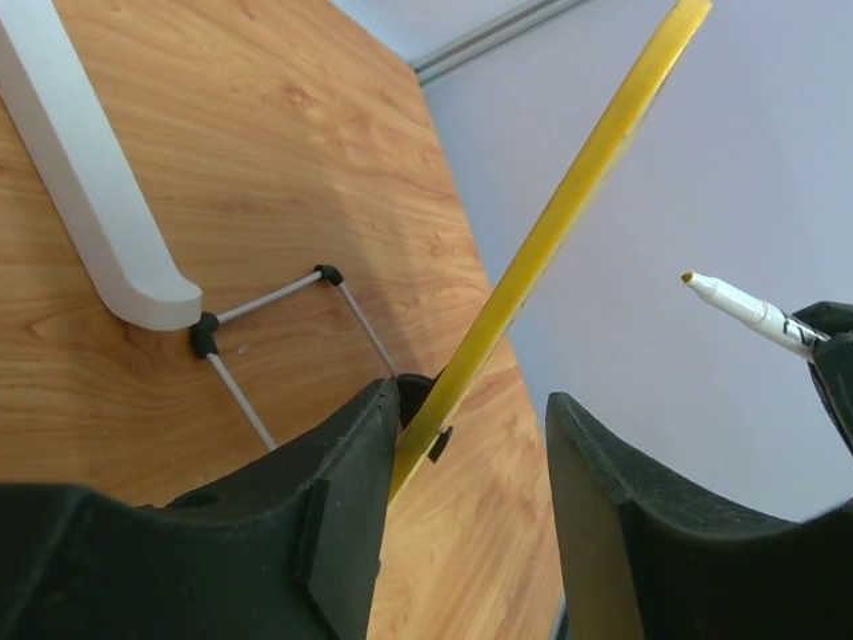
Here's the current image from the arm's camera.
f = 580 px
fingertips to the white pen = 9.6 cm
